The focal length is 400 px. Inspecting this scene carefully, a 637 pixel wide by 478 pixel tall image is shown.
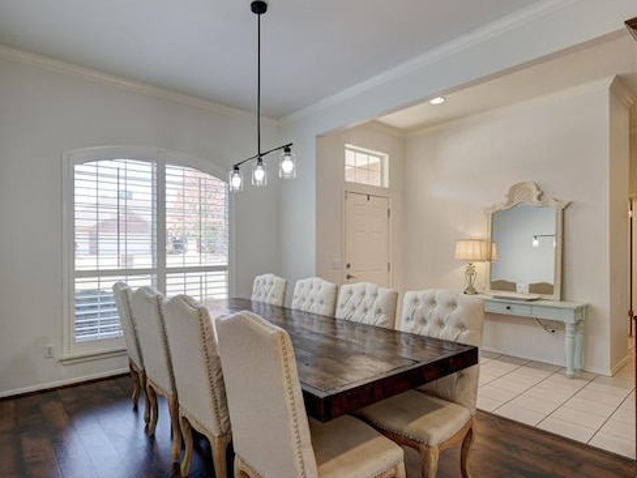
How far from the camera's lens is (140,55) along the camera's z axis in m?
3.45

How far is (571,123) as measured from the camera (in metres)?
4.37

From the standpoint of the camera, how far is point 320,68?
376 cm

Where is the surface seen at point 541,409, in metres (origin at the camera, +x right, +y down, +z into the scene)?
(1.79, 1.37, 3.24)

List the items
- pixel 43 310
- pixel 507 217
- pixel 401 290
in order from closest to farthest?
pixel 43 310 < pixel 507 217 < pixel 401 290

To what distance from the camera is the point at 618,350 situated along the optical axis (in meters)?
4.29

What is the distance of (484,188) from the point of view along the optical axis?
5063mm

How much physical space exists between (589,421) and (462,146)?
3449 millimetres

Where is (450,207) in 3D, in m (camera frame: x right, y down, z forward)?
(1.77, -0.42, 5.42)

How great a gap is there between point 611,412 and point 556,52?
2748mm

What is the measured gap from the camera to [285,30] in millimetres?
3108

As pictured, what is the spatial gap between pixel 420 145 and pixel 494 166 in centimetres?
116

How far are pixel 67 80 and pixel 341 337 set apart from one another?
3.46m

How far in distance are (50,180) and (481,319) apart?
12.1 ft

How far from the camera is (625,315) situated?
455 cm

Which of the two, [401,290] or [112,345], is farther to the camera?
[401,290]

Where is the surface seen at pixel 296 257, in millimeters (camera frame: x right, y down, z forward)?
(-274, 239, 4938)

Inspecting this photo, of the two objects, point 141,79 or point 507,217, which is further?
point 507,217

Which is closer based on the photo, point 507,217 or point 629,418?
point 629,418

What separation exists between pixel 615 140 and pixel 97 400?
5.55 metres

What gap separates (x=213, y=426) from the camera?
1.89 meters

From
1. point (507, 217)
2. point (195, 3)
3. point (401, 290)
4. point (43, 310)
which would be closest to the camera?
point (195, 3)

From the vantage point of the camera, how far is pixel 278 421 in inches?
55.6
